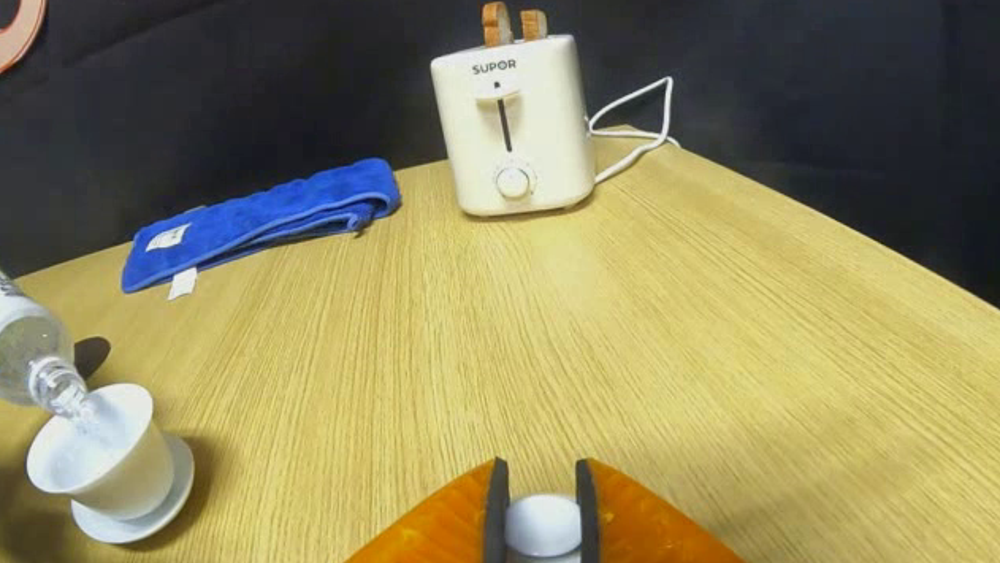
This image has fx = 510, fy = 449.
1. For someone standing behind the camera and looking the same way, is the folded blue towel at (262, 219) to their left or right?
Left
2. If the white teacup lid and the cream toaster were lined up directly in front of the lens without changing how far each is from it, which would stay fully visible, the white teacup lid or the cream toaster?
The white teacup lid
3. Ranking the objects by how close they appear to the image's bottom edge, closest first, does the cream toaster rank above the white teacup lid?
No
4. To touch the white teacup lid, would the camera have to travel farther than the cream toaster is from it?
No
